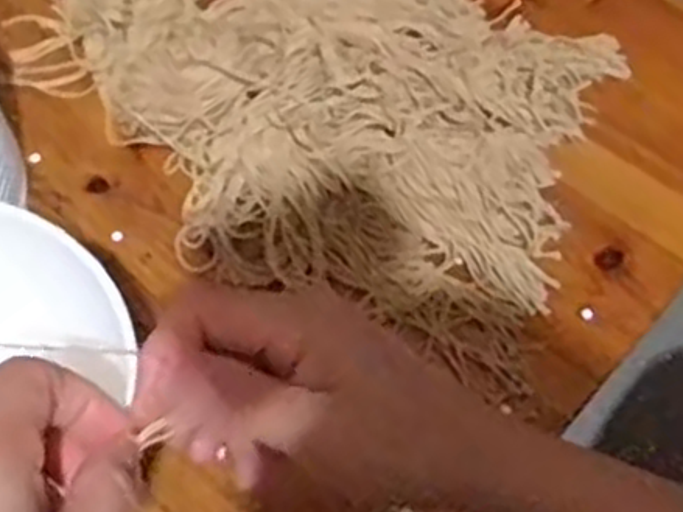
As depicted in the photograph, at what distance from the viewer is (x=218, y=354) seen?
0.334 metres

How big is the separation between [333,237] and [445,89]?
110 mm

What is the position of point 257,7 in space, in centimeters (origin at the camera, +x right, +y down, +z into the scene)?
(-4.7, -14.0, 56.8)

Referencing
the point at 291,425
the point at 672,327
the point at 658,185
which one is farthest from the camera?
the point at 672,327

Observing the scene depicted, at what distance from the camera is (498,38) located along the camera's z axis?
1.889 feet

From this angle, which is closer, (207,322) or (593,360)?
(207,322)

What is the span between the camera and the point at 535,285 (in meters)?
0.512

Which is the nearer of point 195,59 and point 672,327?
point 195,59

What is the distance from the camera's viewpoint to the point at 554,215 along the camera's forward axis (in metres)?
0.535

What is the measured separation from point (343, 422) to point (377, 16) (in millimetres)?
231

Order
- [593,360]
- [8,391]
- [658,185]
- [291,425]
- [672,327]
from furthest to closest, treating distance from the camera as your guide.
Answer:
[672,327]
[658,185]
[593,360]
[291,425]
[8,391]

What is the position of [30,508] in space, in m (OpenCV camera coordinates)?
(-0.083, 0.067, 0.273)

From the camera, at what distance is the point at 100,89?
22.22 inches

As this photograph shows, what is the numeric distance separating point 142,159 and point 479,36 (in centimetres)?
20.7

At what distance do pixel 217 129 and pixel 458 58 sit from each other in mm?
145

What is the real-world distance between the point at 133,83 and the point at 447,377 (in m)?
0.229

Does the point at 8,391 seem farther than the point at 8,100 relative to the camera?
No

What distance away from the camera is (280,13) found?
56.7 cm

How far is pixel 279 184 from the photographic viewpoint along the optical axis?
0.511 meters

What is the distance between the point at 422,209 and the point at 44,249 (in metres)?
0.211

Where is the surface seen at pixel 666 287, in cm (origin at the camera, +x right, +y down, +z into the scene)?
(16.8, 1.6, 52.1)

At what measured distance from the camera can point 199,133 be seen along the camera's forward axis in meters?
0.541

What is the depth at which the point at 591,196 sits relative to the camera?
0.547m
